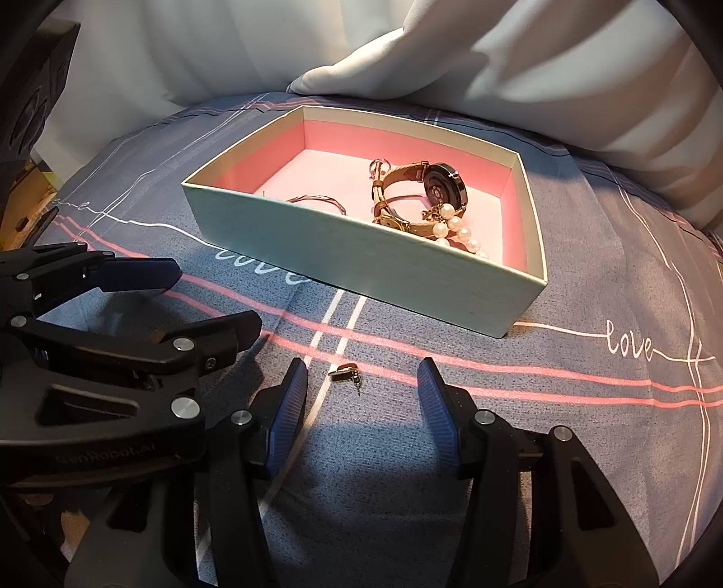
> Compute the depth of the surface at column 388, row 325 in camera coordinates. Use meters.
Approximately 0.140 m.
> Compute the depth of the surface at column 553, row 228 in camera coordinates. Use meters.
Approximately 0.188 m.
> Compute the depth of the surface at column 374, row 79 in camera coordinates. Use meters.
Approximately 0.277 m.
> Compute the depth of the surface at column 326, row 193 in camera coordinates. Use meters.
Approximately 0.206 m.
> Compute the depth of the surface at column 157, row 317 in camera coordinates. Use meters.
Approximately 0.130 m.
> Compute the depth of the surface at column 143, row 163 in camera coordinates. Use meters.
Approximately 0.283 m.
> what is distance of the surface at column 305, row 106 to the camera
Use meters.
It's about 0.214 m away.
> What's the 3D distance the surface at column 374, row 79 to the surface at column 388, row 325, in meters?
0.317 m or so.
